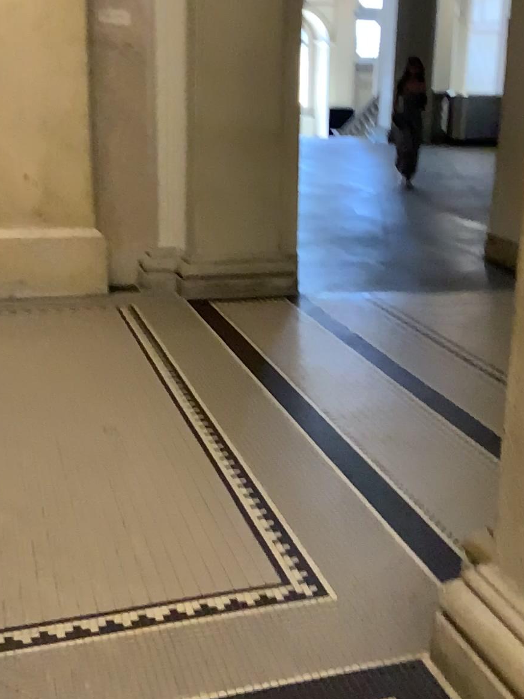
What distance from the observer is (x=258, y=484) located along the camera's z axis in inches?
128

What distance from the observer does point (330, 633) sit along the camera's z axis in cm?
240

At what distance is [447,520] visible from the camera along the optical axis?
2.96 metres

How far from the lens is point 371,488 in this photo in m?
3.21

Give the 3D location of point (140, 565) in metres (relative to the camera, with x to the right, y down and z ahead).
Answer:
(-0.34, 0.60, 2.73)

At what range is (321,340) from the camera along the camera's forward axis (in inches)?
193

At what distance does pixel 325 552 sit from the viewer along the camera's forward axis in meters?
2.81

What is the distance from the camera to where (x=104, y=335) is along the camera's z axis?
4.88 metres

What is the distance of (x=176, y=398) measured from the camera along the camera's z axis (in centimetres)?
404

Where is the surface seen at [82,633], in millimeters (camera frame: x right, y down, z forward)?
(-440, 698, 2416)

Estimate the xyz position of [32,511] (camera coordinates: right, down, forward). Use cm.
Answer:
(-71, 50, 304)

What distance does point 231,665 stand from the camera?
229cm
